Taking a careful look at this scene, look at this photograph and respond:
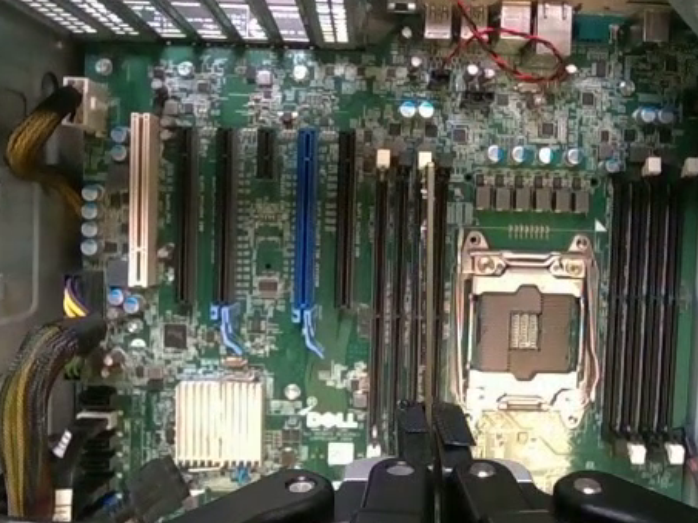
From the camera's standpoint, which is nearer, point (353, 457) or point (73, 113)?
point (73, 113)

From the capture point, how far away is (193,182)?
0.31 meters

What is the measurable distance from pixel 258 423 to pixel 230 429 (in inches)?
0.58

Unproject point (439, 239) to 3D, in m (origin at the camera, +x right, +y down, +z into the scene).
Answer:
(0.047, -0.011, 0.312)

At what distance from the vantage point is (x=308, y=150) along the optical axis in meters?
0.30

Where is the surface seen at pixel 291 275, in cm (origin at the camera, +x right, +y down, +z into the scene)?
(-2.9, 0.7, 31.9)

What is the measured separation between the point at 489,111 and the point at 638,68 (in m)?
0.08

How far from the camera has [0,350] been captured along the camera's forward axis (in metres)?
0.27

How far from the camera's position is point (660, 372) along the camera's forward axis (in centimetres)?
31.6

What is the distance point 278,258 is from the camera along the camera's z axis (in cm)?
31.9

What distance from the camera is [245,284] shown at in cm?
32.1

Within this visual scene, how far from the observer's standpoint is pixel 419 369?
318 mm

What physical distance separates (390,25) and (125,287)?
0.19 meters

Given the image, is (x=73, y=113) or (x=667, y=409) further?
(x=667, y=409)

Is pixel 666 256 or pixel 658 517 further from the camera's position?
pixel 666 256

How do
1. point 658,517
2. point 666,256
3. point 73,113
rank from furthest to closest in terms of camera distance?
point 666,256, point 73,113, point 658,517

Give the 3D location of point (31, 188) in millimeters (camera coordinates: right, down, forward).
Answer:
(-146, -34, 286)

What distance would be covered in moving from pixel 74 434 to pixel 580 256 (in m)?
0.27

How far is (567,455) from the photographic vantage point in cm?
32.1

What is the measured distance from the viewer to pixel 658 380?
0.32 m

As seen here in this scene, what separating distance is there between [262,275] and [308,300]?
0.03m

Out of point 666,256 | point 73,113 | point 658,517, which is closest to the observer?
point 658,517

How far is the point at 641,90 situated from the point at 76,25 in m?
0.28
